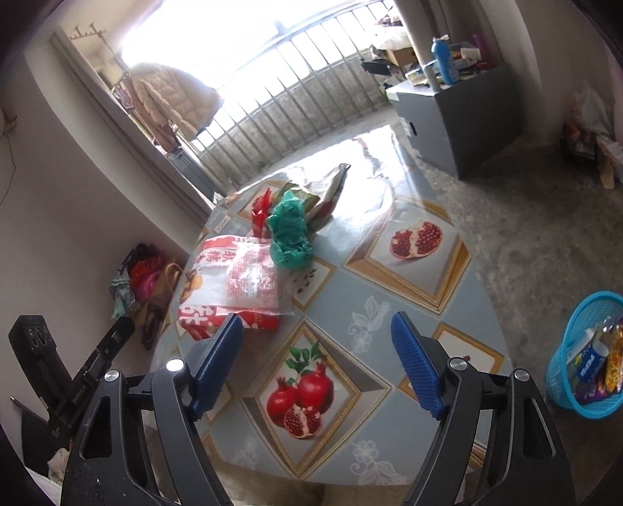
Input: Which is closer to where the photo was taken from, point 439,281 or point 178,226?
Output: Point 439,281
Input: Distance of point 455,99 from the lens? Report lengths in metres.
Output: 0.630 m
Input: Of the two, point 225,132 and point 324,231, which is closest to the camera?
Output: Point 324,231
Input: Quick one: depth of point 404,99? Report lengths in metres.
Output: 0.800 m
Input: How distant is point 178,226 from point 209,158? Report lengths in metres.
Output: 1.331 m
